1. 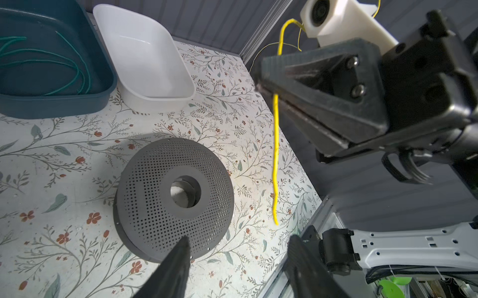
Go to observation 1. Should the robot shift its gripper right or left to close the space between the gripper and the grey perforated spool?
left
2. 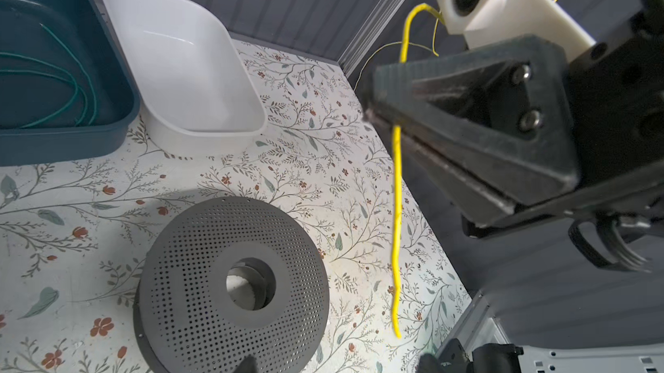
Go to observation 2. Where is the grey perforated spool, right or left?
left
